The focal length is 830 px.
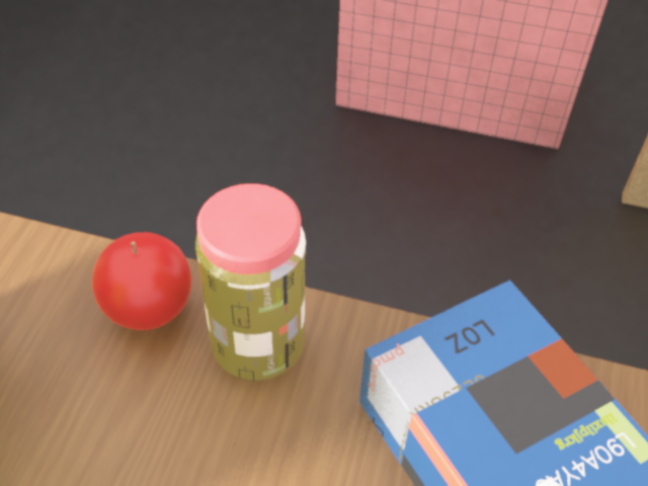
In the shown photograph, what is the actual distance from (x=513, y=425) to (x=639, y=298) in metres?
1.405

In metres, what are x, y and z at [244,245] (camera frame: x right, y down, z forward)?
(-0.044, 0.001, 0.458)

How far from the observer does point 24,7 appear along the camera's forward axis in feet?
7.783

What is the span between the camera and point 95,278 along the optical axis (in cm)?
54.5

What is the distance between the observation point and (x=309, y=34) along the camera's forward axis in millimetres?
2309

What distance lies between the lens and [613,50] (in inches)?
89.99

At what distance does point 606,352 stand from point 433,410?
130.6 cm

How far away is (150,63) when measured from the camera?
87.39 inches

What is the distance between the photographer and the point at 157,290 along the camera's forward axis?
0.536 metres

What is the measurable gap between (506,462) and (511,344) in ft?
0.248

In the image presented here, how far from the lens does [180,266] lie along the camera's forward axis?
0.551m

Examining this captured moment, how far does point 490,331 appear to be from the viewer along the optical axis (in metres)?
0.504

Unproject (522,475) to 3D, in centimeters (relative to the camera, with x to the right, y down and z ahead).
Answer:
(10.5, 12.3, 44.6)

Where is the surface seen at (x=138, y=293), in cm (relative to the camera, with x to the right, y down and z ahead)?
(-12.0, 3.2, 53.2)

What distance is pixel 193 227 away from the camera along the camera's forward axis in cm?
185.4
